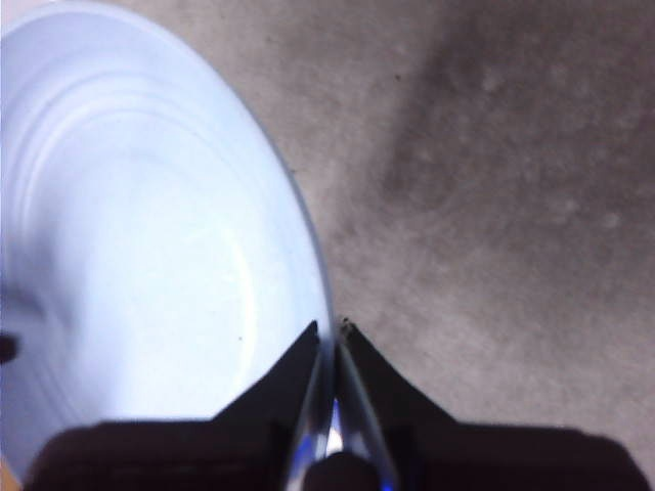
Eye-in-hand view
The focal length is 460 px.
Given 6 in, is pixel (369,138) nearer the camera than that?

Nope.

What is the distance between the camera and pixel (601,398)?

10.7 in.

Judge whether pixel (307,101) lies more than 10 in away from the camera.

Yep.

